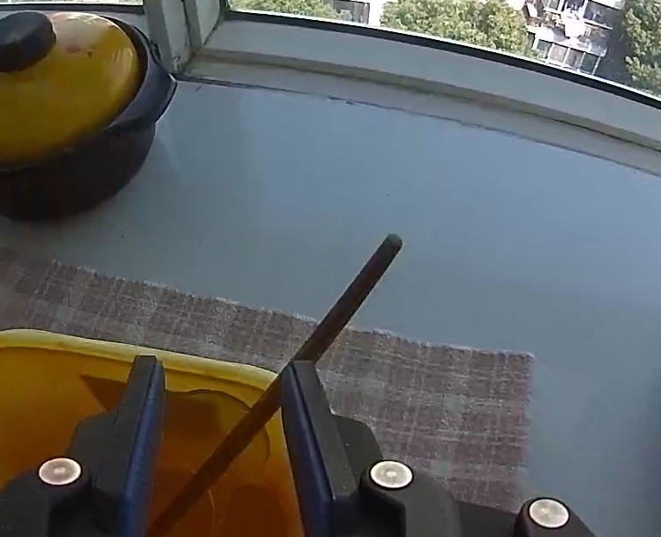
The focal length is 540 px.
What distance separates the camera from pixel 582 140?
1.371 feet

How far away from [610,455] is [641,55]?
32.7cm

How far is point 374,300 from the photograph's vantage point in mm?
325

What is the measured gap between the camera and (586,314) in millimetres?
334

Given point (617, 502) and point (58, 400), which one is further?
point (617, 502)

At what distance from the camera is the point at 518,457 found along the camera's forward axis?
0.272 metres

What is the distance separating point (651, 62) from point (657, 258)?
175 millimetres

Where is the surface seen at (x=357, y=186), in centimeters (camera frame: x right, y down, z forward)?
(1.9, -5.7, 37.3)

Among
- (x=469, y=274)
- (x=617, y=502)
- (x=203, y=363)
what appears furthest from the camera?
(x=469, y=274)

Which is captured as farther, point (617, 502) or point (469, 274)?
point (469, 274)

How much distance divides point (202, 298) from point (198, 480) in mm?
187

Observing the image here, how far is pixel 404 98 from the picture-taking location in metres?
0.422

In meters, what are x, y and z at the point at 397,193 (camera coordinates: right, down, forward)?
(0.048, -0.052, 0.373)

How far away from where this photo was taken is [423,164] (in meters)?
0.390

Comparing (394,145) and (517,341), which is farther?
(394,145)

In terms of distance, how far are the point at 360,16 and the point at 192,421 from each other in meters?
0.370

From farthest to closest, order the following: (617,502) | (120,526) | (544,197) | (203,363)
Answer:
(544,197)
(617,502)
(203,363)
(120,526)

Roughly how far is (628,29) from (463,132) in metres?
0.182

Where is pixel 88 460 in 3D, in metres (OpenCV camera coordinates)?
(-0.039, 0.033, 0.078)

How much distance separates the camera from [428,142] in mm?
403

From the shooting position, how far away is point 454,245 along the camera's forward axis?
13.91 inches

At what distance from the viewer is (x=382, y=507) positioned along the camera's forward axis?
78 mm

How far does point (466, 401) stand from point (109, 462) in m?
0.248
